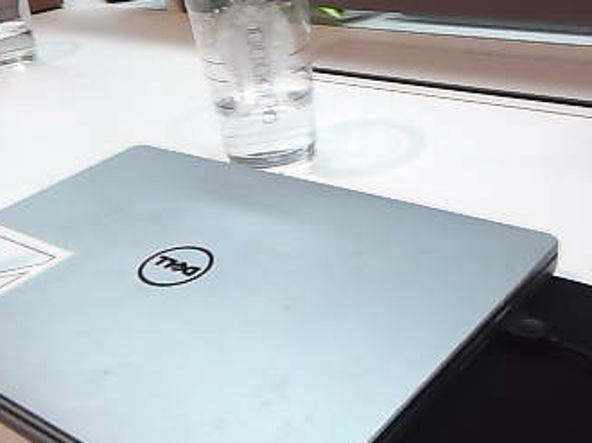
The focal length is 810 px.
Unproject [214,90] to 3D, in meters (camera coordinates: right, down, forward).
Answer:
(-0.055, -0.089, 0.555)

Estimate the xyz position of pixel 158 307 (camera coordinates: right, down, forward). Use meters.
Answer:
(-0.066, 0.042, 0.392)

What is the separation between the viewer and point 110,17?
42.57 inches

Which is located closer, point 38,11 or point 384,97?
point 384,97

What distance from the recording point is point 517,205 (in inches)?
18.99

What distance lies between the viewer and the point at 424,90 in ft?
2.215

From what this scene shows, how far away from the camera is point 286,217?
458mm

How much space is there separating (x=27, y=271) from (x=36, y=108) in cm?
37.0

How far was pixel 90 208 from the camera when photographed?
0.502m

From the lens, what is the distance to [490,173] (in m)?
0.526

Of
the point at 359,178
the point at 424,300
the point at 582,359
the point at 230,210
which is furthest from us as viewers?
the point at 359,178

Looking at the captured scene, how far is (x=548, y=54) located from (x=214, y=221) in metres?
0.390

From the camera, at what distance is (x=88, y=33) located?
101.4 cm

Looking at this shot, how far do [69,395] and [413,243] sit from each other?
7.19 inches

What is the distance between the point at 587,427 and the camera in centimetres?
30.9

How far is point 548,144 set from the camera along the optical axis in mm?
551

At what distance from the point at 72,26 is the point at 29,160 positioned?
45.8 cm

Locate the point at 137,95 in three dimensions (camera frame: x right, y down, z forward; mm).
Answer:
(-149, -118, 764)

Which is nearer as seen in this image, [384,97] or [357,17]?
[384,97]

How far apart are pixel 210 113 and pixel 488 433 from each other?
443 millimetres

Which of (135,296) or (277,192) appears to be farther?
(277,192)

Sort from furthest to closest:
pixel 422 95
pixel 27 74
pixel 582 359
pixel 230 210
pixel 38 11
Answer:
pixel 38 11 > pixel 27 74 > pixel 422 95 > pixel 230 210 > pixel 582 359

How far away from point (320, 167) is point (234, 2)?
12.8 cm
